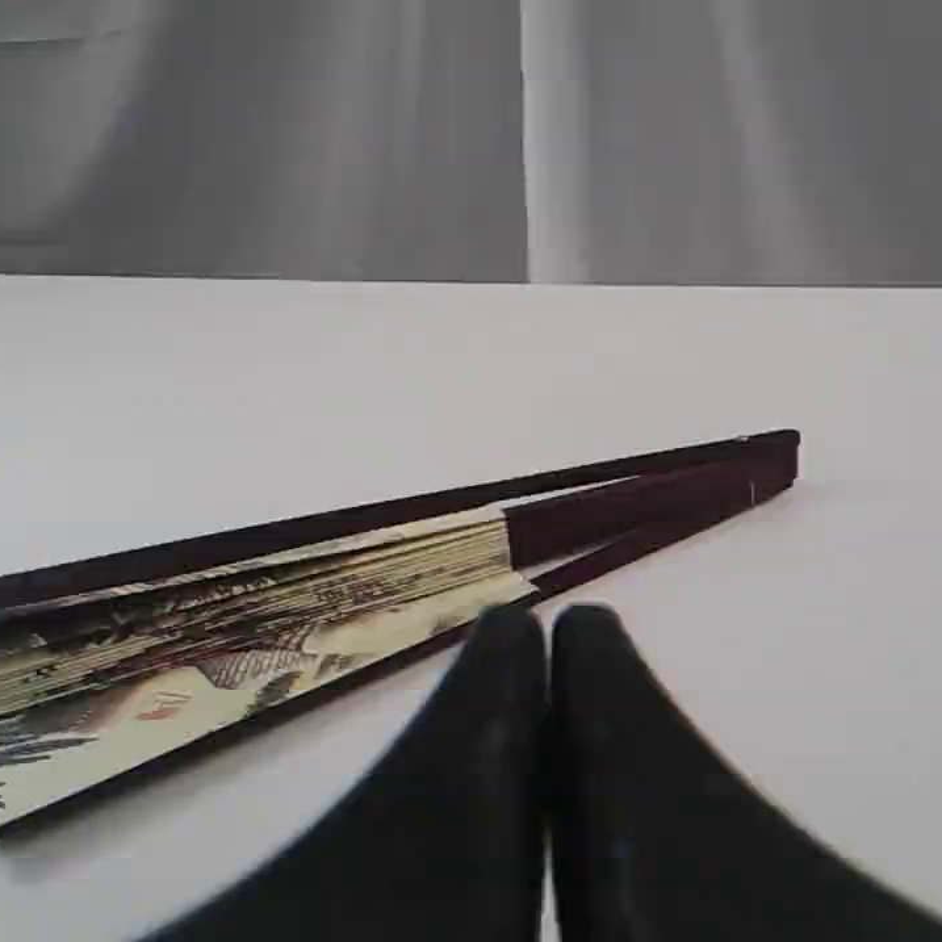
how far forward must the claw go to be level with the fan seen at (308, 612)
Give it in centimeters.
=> 28.2 centimeters
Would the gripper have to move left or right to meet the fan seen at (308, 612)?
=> Left
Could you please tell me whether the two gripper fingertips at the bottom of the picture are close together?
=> Yes, they are.
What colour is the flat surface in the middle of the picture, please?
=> White or very pale grey.
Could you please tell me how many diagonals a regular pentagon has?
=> A regular pentagon has five diagonals.
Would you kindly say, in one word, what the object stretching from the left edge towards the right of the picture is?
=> Fan
